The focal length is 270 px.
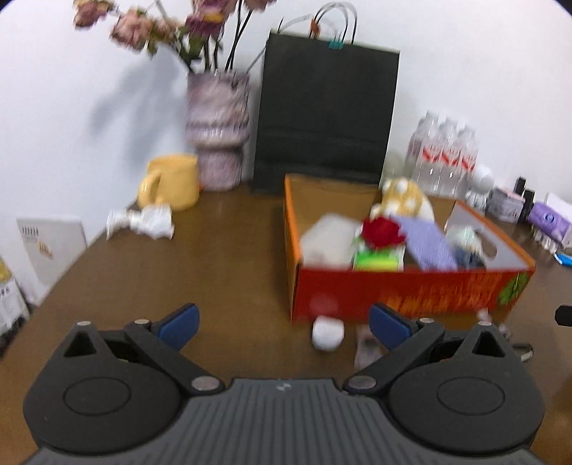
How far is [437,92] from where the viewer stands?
517 mm

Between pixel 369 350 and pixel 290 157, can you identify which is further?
pixel 290 157

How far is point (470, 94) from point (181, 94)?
2.437 feet

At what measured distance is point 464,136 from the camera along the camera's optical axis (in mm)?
542

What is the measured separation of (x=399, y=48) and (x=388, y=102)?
205 millimetres

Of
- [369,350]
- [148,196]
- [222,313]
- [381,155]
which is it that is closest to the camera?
[369,350]

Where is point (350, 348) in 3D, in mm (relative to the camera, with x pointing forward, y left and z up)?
(225, -60, -99)

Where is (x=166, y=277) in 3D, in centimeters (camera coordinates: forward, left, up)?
(29.1, 13.8, -4.3)

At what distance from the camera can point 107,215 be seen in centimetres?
67.7

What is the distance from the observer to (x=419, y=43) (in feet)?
1.486

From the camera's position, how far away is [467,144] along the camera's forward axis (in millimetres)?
540

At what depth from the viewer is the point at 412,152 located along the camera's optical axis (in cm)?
58.0

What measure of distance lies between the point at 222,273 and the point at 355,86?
406 mm

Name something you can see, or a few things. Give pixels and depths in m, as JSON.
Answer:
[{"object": "orange-red cardboard box", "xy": [393, 293], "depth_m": 0.229}, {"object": "white tub", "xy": [329, 240], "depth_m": 0.309}, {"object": "crumpled tissue", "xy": [143, 222], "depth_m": 0.363}, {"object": "yellow mug", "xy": [172, 184], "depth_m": 0.418}]

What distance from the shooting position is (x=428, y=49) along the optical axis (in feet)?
1.507

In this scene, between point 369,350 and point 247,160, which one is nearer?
point 369,350

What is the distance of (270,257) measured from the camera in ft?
1.129

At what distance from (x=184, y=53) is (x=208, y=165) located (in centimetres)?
23.5
